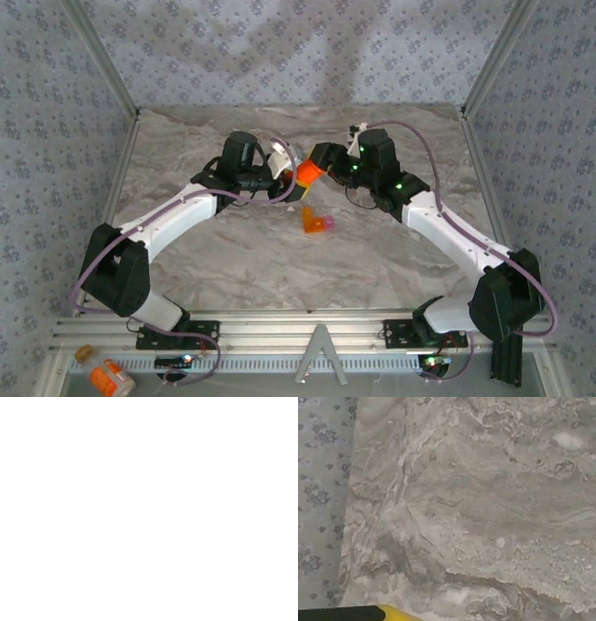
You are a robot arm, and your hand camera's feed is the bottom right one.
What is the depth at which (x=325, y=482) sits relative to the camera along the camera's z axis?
783 millimetres

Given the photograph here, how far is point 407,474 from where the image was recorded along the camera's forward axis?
594 millimetres

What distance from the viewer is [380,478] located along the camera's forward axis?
2.144 ft

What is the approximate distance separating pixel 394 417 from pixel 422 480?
144 mm

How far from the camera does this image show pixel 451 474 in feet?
1.71

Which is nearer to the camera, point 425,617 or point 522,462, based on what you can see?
point 522,462

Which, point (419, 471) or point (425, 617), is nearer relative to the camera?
point (425, 617)

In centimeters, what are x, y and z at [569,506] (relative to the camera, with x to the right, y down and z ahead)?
(10.2, -0.2, 38.4)

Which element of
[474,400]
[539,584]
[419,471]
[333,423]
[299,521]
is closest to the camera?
[539,584]

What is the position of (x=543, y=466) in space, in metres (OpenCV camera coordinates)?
(0.087, -0.038, 0.414)

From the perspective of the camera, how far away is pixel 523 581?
0.41 metres

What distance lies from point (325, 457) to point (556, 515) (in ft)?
1.69

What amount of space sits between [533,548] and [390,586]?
23.9 centimetres

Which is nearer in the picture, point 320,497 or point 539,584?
point 539,584

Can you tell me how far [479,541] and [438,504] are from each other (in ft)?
0.29

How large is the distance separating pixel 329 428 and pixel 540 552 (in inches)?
21.01

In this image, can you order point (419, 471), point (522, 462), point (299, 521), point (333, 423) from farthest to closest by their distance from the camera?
point (333, 423), point (299, 521), point (419, 471), point (522, 462)

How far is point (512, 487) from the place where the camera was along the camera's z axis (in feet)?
1.44

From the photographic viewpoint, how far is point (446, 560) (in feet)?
1.64

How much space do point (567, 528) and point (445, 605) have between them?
17.2 centimetres

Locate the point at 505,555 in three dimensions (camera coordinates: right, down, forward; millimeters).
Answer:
(55, 44, 430)

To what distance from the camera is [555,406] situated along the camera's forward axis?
414 millimetres

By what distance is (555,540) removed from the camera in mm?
388
